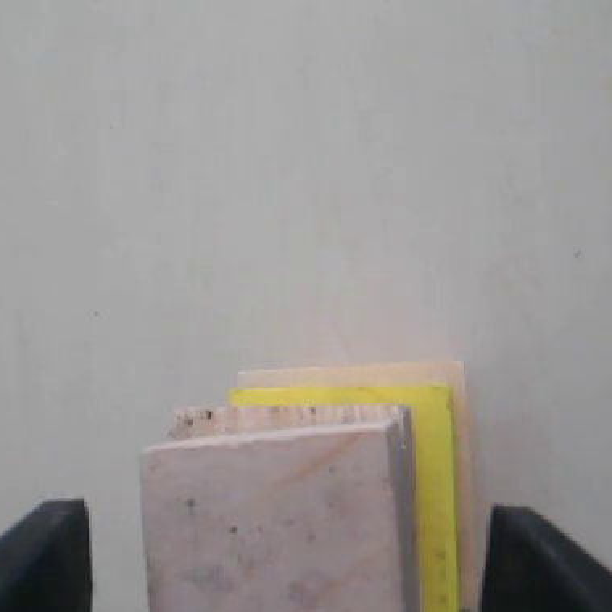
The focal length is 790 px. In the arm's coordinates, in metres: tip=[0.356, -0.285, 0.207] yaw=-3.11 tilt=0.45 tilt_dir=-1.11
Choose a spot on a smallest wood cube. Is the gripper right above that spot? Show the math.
Smallest wood cube: at (284, 583)
Where the gripper would land: (300, 559)
Gap right in the picture: about -0.003 m
Gap up in the picture: about -0.004 m
Picture right, in the arm's axes = (cos(yaw), sin(yaw)) = (cos(-3.11), sin(-3.11)) = (-1.000, -0.032)
Picture up, in the arm's axes = (-sin(yaw), cos(yaw)) = (0.032, -1.000)
Move = gap right * picture right + gap up * picture up = -0.003 * (-1.000, -0.032) + (-0.004) * (0.032, -1.000) = (0.003, 0.004) m
New position = tip + move = (0.356, -0.285) + (0.003, 0.004) = (0.359, -0.281) m
Distance to move = sqrt(0.003^2 + 0.004^2) = 0.005 m
Lined up (within 0.02 m)? 0.005 < 0.02, so yes
